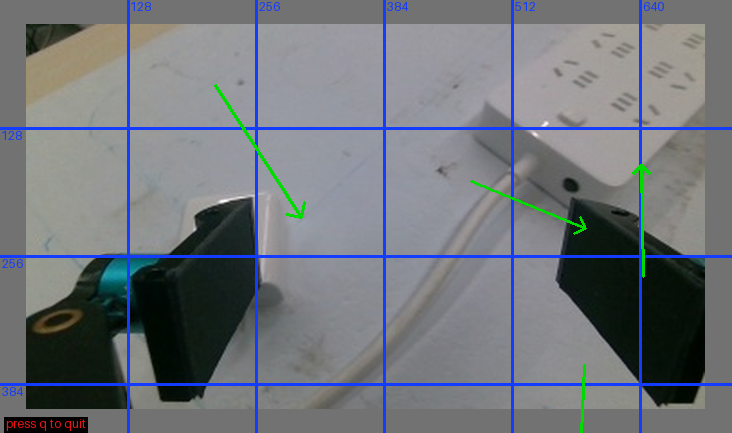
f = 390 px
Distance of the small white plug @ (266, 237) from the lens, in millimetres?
~189 millimeters.
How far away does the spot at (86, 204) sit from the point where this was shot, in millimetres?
~222 millimeters.
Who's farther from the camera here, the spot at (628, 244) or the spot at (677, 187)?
The spot at (677, 187).
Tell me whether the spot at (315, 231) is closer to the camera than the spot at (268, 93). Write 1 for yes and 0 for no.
1
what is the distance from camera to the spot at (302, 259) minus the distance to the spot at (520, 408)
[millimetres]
~39 millimeters.
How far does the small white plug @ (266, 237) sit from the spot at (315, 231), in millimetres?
~29 millimeters.
